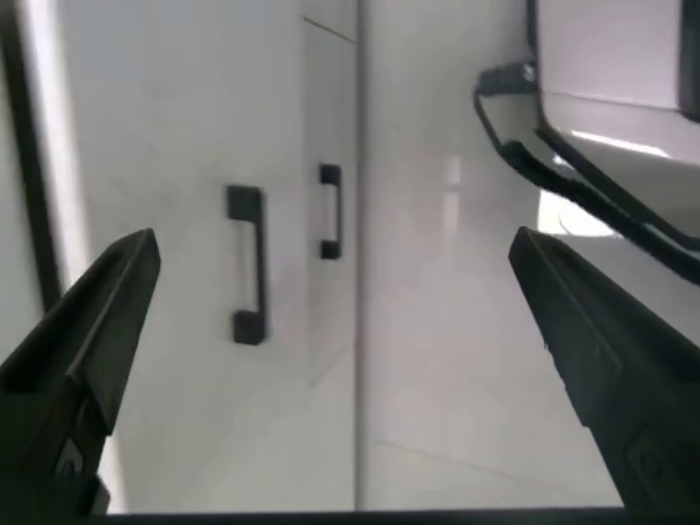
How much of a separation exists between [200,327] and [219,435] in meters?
0.089

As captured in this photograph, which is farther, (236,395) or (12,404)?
(236,395)

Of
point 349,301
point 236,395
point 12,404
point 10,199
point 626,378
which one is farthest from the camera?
point 349,301

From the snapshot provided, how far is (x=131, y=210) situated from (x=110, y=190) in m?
0.017

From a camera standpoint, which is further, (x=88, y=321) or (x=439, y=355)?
(x=439, y=355)

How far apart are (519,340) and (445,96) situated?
33.6cm

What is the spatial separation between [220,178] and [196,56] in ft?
0.257

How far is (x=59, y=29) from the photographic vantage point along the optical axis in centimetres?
20.2

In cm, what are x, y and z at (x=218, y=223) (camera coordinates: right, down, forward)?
(-9.2, -2.7, 31.7)

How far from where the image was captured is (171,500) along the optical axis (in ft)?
0.958

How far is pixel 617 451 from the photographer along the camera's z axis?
90 millimetres

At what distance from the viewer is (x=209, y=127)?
30.1 centimetres

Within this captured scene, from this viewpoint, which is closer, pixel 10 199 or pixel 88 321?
pixel 88 321

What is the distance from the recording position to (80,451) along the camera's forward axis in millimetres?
75

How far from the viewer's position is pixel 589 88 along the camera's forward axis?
382mm

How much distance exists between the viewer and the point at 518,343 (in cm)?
65.1

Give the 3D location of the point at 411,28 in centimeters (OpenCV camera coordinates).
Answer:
(7.8, -30.7, 62.8)

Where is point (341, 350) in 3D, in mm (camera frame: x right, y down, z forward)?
(-12, 104, 557)

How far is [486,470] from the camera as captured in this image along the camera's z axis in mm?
698

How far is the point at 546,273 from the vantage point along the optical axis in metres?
0.115

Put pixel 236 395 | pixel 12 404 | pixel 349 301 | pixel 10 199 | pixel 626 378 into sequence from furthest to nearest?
pixel 349 301
pixel 236 395
pixel 10 199
pixel 626 378
pixel 12 404

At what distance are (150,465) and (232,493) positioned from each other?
11.0cm

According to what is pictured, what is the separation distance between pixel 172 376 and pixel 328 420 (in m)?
0.288
